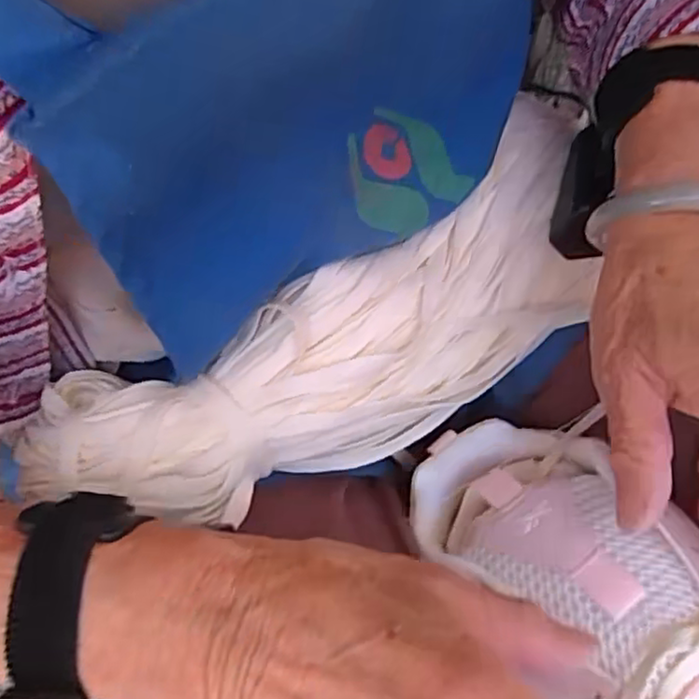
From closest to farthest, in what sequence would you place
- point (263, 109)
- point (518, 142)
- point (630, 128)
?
point (263, 109) → point (630, 128) → point (518, 142)

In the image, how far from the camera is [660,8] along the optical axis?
28.0cm

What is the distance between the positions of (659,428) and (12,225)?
22.9 cm

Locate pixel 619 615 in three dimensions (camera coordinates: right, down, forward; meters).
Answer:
(0.094, 0.093, 0.236)

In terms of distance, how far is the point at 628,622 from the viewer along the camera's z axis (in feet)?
0.767

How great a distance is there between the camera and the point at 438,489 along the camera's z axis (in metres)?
0.319

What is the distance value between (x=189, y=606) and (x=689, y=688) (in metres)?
0.162

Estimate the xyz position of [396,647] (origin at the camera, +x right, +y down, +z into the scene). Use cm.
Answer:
(1.3, 8.0, 18.1)

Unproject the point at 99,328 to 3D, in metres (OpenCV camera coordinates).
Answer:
(-0.107, -0.009, 0.283)

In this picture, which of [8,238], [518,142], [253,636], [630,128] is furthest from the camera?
[518,142]

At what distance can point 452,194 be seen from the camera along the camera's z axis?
31.4 cm

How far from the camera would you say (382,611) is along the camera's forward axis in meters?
0.188

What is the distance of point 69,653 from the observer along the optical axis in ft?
0.625

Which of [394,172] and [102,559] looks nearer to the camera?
[102,559]

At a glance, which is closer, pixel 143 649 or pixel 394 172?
pixel 143 649

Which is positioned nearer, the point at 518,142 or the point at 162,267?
the point at 162,267

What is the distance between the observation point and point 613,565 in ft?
0.807

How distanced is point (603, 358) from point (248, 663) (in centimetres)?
16.3

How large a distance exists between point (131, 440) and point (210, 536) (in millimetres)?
82

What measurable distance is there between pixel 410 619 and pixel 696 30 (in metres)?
0.257

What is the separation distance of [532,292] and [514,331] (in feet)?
0.073

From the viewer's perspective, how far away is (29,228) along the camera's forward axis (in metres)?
0.213

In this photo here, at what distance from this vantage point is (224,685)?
0.614 ft
